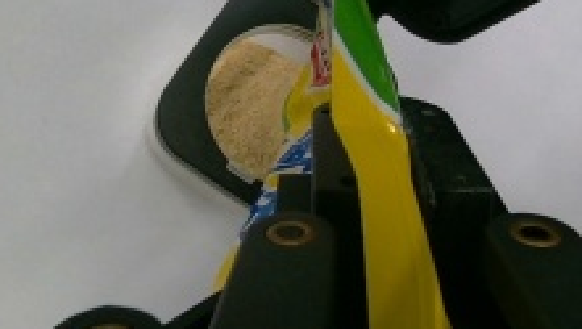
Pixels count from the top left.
which farther the surface at <580, 72> vs the surface at <151, 290>:
surface at <580, 72>
foreground pick, the surface at <146, 14> vs the surface at <314, 232>:
surface at <314, 232>
the surface at <549, 322> depth (inches):
2.3
depth at the surface at <298, 288> (inches):
2.6
range the surface at <151, 290> to the surface at <298, 288> (inches):
8.5
true distance the surface at <554, 232> to the surface at <146, 14> (inches):
9.2
the surface at <554, 232> range from camera (inches):
2.9
